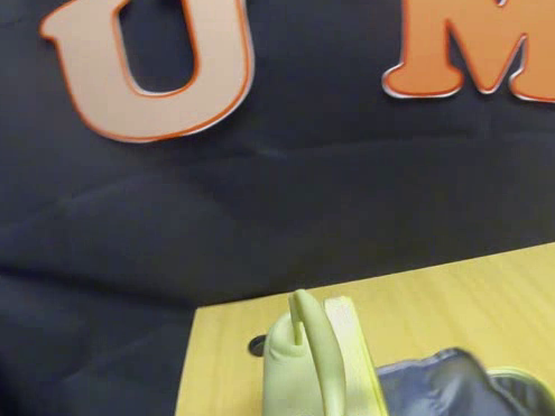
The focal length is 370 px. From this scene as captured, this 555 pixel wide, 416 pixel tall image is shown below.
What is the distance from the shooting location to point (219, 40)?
44.3 centimetres

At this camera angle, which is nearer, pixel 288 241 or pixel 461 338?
pixel 461 338

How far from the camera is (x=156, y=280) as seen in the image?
63.1cm

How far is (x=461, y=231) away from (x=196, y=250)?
0.49 m

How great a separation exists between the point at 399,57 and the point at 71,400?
946 millimetres

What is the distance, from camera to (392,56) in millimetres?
469

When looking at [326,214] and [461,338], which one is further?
[326,214]

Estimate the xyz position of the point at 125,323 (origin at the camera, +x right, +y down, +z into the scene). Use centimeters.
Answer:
(-31.5, 24.7, 64.4)

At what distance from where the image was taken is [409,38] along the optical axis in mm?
450

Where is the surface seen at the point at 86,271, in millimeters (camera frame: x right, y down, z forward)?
(-368, 119, 609)

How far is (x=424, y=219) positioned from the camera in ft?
2.02

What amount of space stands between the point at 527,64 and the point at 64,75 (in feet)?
2.34

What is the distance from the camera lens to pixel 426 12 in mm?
423

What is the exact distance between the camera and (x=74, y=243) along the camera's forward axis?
58.6 centimetres

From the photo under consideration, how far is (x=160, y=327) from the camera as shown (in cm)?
65.7

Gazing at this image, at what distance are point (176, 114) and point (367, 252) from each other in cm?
42.4

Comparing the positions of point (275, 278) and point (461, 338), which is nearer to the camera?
point (461, 338)

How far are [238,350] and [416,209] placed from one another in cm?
41.1

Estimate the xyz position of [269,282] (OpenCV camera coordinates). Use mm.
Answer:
(-16, 154, 647)

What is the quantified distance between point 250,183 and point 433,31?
0.40 meters

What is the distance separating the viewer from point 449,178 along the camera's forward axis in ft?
1.92
